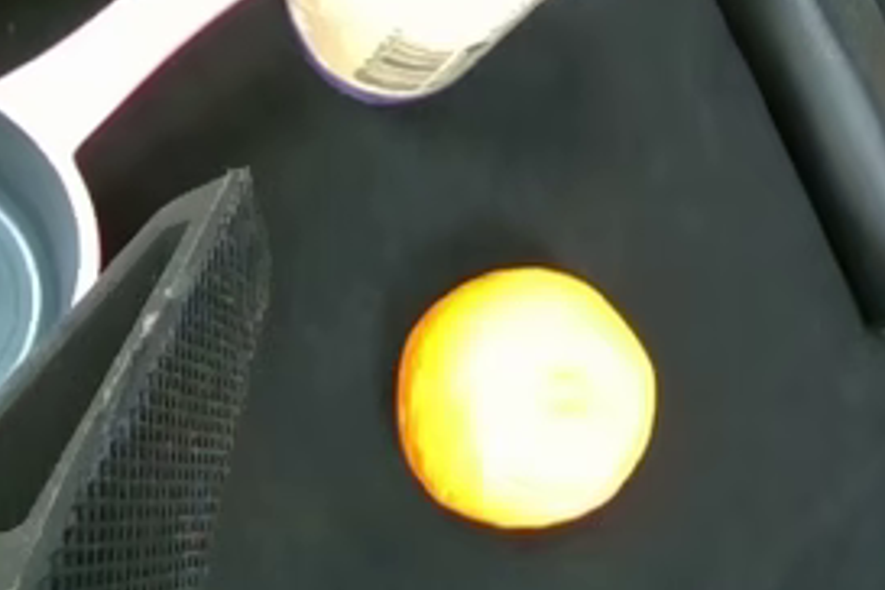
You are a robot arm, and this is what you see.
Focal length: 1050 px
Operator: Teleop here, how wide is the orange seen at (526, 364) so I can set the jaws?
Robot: approximately 7.1 centimetres
